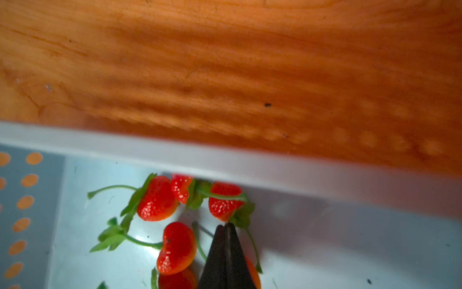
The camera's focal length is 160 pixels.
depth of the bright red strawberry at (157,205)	0.102 meters.
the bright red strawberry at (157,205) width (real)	0.022 meters.
